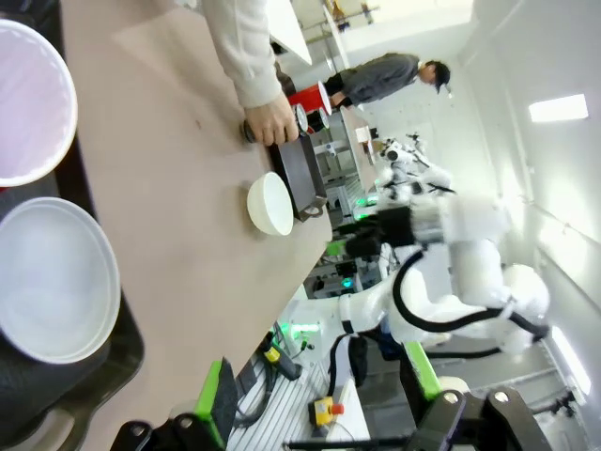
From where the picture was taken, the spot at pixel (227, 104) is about 62.7 cm away.
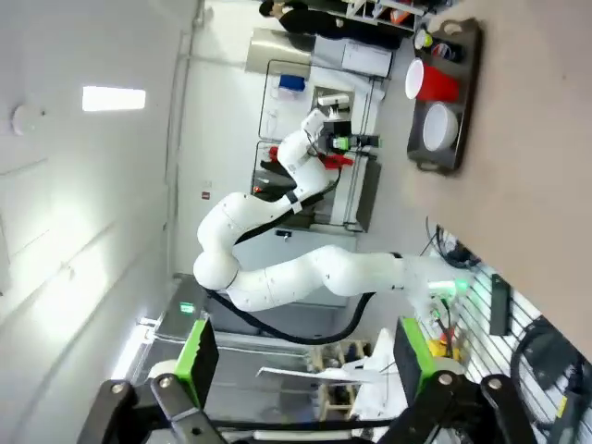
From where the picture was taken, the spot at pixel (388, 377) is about 109.4 cm away.
